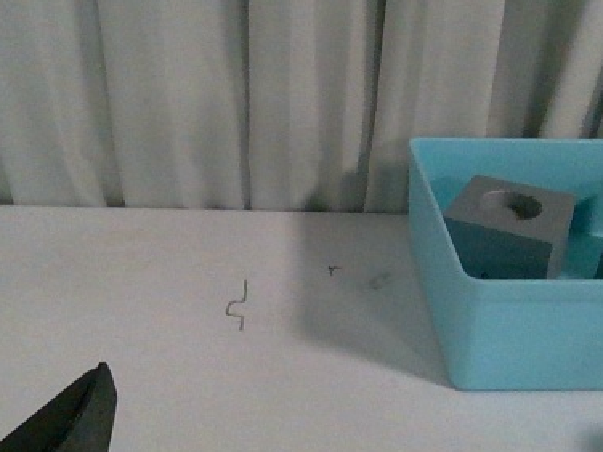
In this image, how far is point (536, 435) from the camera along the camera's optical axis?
16.71 inches

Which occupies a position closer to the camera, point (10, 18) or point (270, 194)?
point (10, 18)

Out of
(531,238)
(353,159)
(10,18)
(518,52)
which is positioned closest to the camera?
(531,238)

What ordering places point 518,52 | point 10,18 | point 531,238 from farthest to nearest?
1. point 518,52
2. point 10,18
3. point 531,238

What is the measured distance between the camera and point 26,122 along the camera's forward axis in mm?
612

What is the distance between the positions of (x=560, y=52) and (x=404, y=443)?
0.389 m

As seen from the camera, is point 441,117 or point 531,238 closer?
point 531,238

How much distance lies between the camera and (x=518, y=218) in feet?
1.757

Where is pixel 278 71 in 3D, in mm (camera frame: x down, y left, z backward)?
(-140, 21, -582)

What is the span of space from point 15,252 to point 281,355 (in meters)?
0.290

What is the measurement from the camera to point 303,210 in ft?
2.241

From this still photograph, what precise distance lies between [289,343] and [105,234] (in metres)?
0.241

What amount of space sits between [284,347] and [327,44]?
0.894ft

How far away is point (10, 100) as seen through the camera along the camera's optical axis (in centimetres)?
59.5

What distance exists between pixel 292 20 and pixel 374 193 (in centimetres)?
20.1

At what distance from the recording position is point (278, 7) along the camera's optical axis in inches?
21.49

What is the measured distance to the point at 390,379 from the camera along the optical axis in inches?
18.43

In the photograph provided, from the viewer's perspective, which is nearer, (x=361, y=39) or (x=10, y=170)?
(x=361, y=39)

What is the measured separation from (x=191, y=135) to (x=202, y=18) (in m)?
0.115

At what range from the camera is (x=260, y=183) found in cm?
66.6

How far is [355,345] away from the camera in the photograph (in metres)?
0.501

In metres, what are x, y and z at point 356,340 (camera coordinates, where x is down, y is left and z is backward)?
(0.091, -0.044, -0.505)

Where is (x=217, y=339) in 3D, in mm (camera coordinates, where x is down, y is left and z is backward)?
(89, 66, -505)
